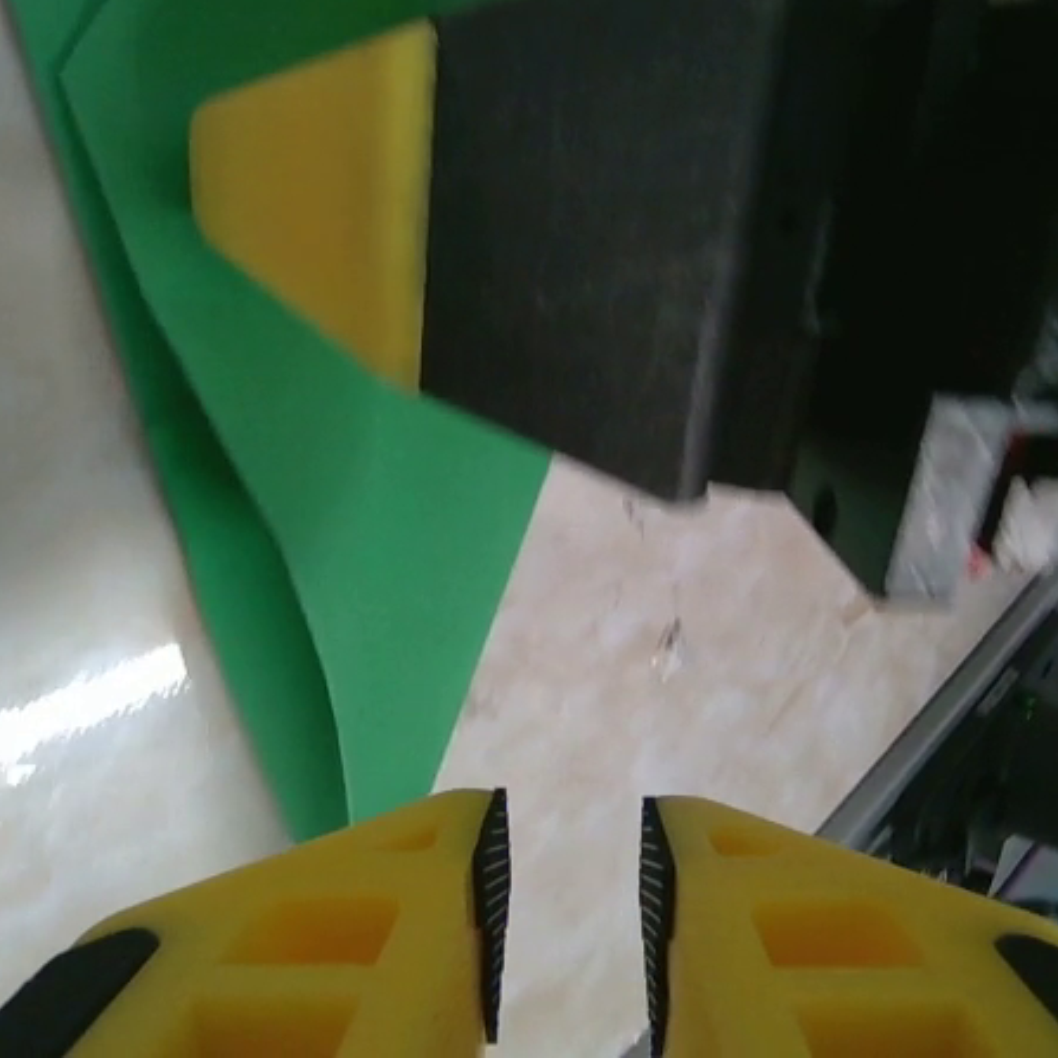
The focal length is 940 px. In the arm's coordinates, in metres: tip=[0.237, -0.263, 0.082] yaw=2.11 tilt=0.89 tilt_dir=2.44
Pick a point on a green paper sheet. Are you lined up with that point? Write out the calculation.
Green paper sheet: at (351, 514)
Going straight down, the gripper lands at: (228, 667)
Offset right in the image ≈ 0.023 m
Offset up in the image ≈ 0.020 m
Image right, in the arm's axes = (cos(yaw), sin(yaw)) = (cos(2.11), sin(2.11)) = (-0.513, 0.858)
Image up, in the arm's axes = (-sin(yaw), cos(yaw)) = (-0.858, -0.513)
Move = offset right · image right + offset up · image up = 0.023 · (-0.513, 0.858) + 0.020 · (-0.858, -0.513) = (-0.029, 0.009) m
Goal = tip + move = (0.237, -0.263) + (-0.029, 0.009) = (0.208, -0.254) m
Distance to move = √((-0.029)² + 0.009²) = 0.030 m
Lined up (within 0.02 m)? 0.030 ≥ 0.02, so no
